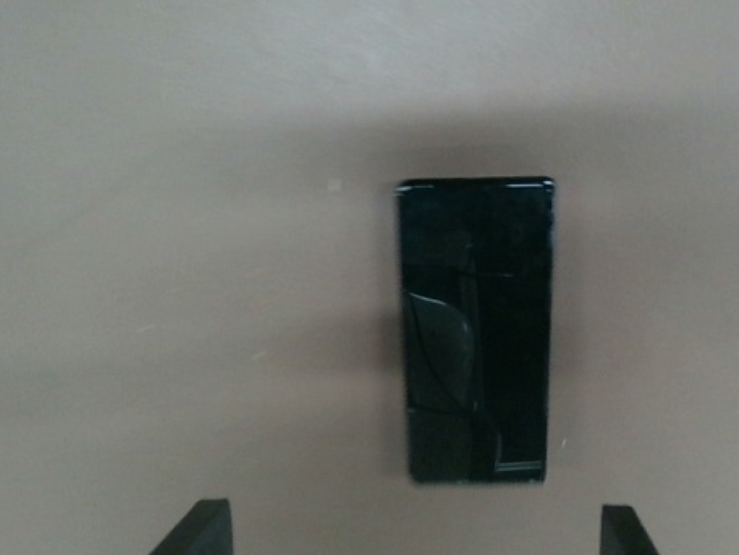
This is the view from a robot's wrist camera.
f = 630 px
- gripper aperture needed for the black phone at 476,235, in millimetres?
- Close to 69 millimetres.
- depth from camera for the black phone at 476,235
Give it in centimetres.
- Looks like 28.0 centimetres.
